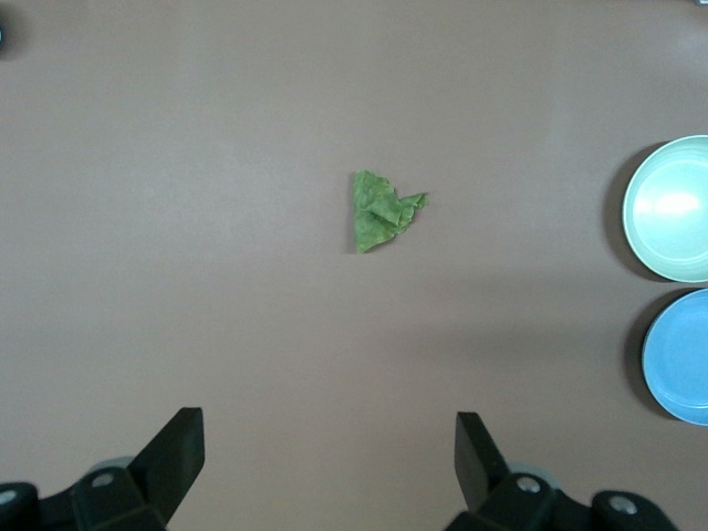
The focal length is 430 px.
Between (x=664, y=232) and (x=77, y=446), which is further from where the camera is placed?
(x=77, y=446)

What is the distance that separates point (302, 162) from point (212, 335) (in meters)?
0.281

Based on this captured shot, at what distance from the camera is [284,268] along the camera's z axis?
2.010 ft

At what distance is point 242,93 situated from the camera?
598mm

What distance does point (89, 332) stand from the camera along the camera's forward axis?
2.038ft

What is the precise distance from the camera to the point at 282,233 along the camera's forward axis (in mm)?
610

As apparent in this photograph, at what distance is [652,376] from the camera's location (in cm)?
59.6

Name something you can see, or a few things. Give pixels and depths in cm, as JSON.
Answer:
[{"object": "blue plate", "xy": [682, 357], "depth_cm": 59.8}, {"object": "mint green plate", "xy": [670, 207], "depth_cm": 59.0}]

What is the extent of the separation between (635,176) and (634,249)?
0.099m

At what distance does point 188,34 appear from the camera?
594mm

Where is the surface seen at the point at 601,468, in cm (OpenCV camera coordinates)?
(35.8, 29.1, 62.4)

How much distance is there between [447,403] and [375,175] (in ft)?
1.125

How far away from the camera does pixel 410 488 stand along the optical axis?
24.78 inches

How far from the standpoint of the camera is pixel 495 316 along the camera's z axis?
24.15 inches

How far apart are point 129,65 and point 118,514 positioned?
2.175 feet

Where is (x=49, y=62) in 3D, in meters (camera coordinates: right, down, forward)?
(-0.433, -0.292, 0.598)
